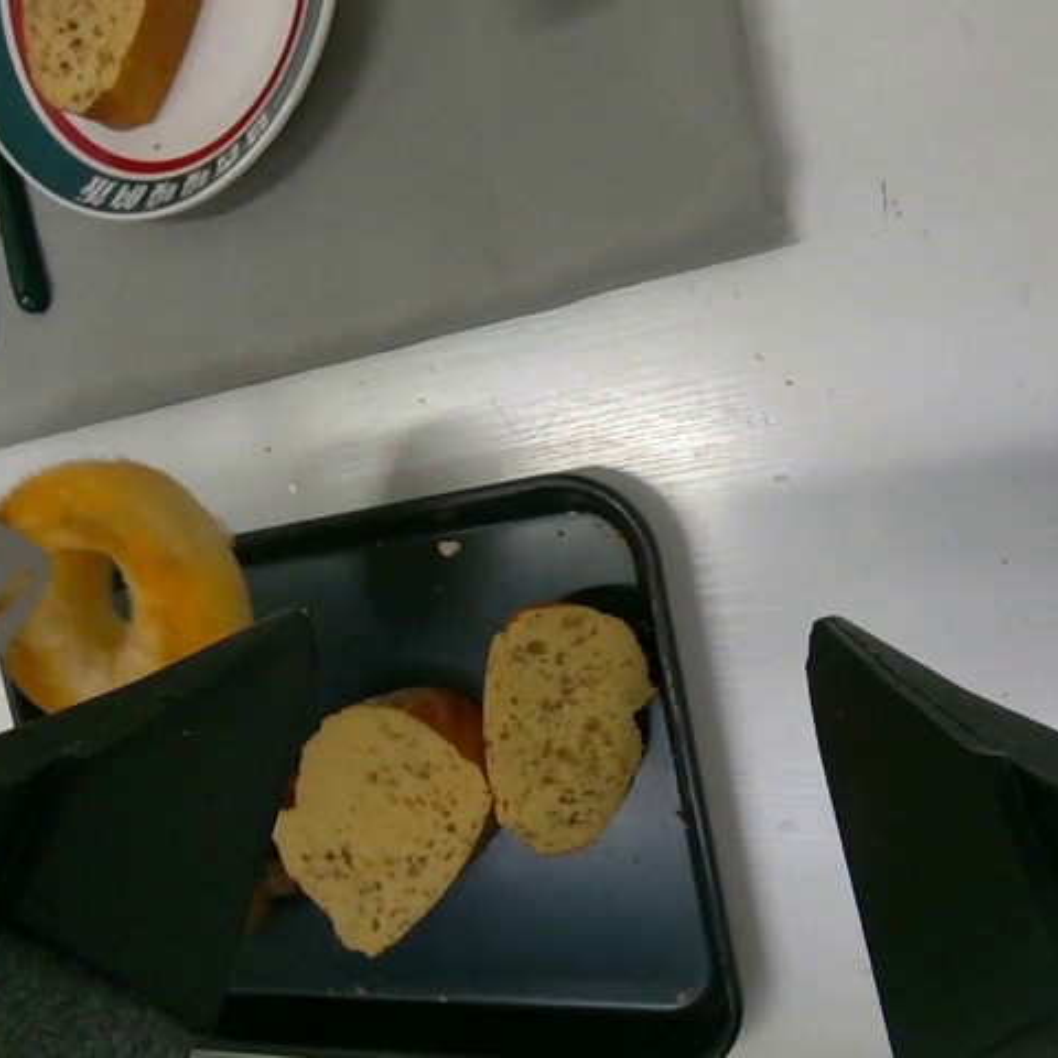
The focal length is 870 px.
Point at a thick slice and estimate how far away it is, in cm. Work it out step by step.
Location: (102, 56)
Opposite edges: (27, 65), (179, 65)
Apparent size = 179 − 27 = 152 px
Actual size ≈ 6.4 cm
Distance = focal length × actual size ÷ apparent size = 870 × 6.4 ÷ 152 = 36.6 cm
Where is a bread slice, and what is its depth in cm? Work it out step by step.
Location: (567, 688)
Opposite edges: (486, 729), (635, 729)
Apparent size = 635 − 486 = 149 px
Actual size ≈ 5.6 cm
Distance = focal length × actual size ÷ apparent size = 870 × 5.6 ÷ 149 = 32.7 cm
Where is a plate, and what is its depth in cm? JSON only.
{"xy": [250, 60], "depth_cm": 34.4}
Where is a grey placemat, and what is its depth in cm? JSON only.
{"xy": [490, 159], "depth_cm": 31.9}
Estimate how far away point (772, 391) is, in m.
0.31
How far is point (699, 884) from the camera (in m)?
0.34
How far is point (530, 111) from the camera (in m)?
0.31
